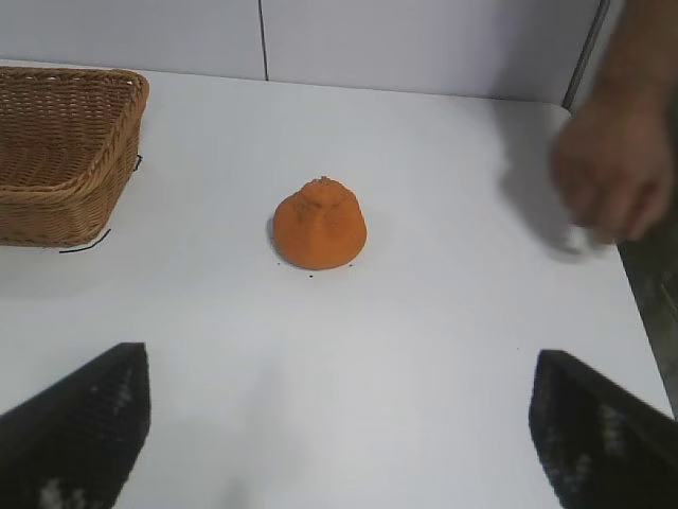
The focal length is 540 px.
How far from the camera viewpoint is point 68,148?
57.3 cm

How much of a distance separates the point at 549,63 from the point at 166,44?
472 millimetres

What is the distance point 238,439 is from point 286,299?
0.397 ft

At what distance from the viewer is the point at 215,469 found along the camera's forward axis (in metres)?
0.347

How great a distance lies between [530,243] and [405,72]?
299 mm

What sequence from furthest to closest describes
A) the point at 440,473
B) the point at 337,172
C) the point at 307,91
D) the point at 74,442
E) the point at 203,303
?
the point at 307,91
the point at 337,172
the point at 203,303
the point at 440,473
the point at 74,442

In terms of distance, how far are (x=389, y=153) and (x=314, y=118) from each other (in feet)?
0.362

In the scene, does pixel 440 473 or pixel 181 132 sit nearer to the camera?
pixel 440 473

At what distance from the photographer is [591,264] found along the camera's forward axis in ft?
1.565

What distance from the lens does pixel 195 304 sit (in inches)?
17.41

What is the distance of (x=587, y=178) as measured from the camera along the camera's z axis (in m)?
0.443

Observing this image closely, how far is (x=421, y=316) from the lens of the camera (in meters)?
0.434

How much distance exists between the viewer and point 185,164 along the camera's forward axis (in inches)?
22.75

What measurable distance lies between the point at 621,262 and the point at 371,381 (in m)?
0.252

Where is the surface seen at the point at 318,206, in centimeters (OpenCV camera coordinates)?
(-2.0, -3.0, 44.6)

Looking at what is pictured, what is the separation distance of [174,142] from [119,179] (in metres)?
0.111

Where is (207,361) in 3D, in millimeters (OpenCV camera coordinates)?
(-100, 88, 405)

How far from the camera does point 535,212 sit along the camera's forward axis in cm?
52.5

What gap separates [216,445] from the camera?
0.358 meters

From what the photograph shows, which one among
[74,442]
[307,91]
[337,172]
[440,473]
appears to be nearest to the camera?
[74,442]

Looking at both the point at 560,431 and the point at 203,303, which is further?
the point at 203,303

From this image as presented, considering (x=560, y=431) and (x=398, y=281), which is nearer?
(x=560, y=431)

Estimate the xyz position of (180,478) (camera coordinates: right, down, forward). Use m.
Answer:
(-0.101, 0.147, 0.342)
